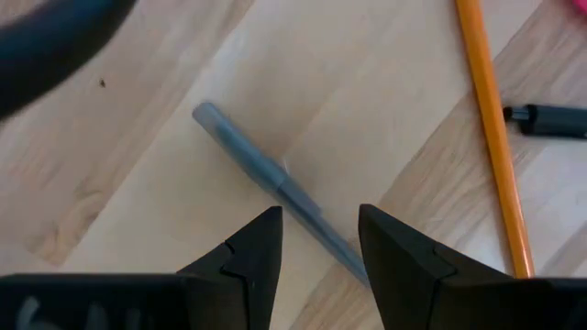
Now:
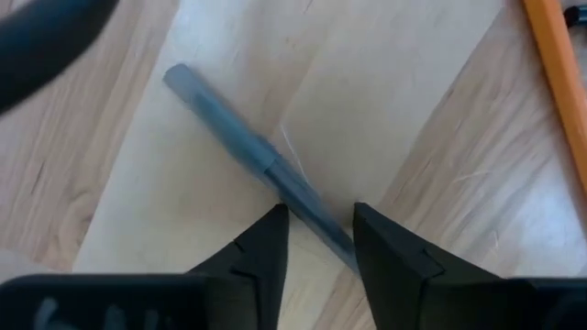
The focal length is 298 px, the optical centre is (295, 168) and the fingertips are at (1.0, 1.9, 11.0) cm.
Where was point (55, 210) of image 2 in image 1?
[62, 204]
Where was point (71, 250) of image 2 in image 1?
[69, 244]
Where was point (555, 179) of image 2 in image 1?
[489, 231]
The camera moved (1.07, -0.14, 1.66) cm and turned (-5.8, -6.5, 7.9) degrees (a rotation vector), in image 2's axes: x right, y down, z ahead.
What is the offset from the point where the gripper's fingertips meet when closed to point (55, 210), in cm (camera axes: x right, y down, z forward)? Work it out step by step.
Match in image 1: (62, 204)
Lens distortion: small
Corrected for the turn = (62, 204) rotated by (5.8, 6.5, -7.9) degrees = (119, 199)
Disparity in x = 119 - 55 = 64 px
Pixels from centre = 119 - 295 = -176 px
Depth = (focal length * move right - pixels from centre * move ahead) / disparity = (298 * 1.07 - (-176) * 1.66) / 64 = (318.86 - (-292.16)) / 64 = 611.02 / 64 = 9.5 cm
Right of the camera = (x - centre x) * depth / focal length = (55 - 295) * 9.5 / 298 = -7.7 cm
Down from the camera = (y - centre y) * depth / focal length = (210 - 168) * 9.5 / 298 = 1.3 cm
From the fingertips = (right, down, depth) - fingertips = (-7.7, 1.3, 9.5) - (1.0, 1.9, 11.0) = (-8.7, -0.6, -1.5) cm
If I closed now, would that point be between the fingertips? no
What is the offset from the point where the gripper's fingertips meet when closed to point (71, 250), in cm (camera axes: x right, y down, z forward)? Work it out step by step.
Match in image 1: (69, 244)
Lens distortion: small
Corrected for the turn = (69, 244) rotated by (5.8, 6.5, -7.9) degrees = (132, 234)
Disparity in x = 132 - 71 = 61 px
Pixels from centre = 132 - 295 = -163 px
Depth = (focal length * move right - pixels from centre * move ahead) / disparity = (298 * 1.07 - (-163) * 1.66) / 61 = (318.86 - (-270.58)) / 61 = 589.44 / 61 = 9.7 cm
Right of the camera = (x - centre x) * depth / focal length = (71 - 295) * 9.7 / 298 = -7.3 cm
Down from the camera = (y - centre y) * depth / focal length = (250 - 168) * 9.7 / 298 = 2.7 cm
From the fingertips = (right, down, depth) - fingertips = (-7.3, 2.7, 9.7) - (1.0, 1.9, 11.0) = (-8.3, 0.8, -1.3) cm
If I closed now, would that point be between the fingertips? no
